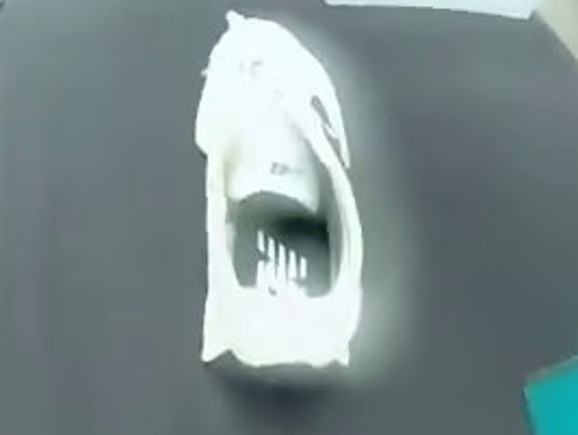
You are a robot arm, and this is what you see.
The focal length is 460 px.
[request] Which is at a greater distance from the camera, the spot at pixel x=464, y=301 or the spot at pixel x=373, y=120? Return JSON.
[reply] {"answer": "spot at pixel x=373, y=120"}
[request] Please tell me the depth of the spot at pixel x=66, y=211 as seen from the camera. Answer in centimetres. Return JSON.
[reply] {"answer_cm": 32.2}
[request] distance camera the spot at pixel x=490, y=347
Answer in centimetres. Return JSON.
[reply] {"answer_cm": 30.2}
